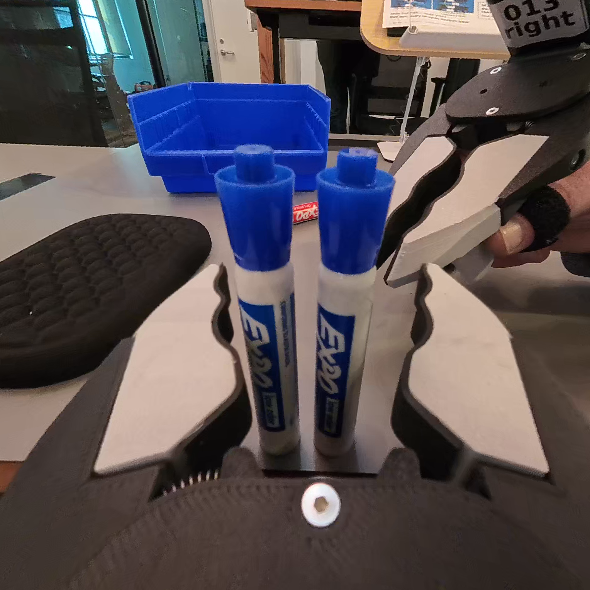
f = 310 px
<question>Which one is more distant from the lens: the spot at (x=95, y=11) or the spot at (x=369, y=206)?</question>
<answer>spot at (x=95, y=11)</answer>
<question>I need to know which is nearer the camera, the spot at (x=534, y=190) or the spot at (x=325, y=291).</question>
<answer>spot at (x=325, y=291)</answer>
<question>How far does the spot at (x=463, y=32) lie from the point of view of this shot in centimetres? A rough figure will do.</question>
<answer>42</answer>
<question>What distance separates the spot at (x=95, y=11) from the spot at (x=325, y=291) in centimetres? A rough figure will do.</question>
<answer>693</answer>
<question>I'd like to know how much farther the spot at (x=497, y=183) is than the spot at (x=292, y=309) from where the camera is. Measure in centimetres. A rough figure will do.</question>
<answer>3</answer>
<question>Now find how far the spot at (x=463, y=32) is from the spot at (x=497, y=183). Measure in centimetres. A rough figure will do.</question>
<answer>47</answer>
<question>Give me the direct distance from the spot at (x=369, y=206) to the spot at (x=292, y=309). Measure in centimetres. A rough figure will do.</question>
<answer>4</answer>
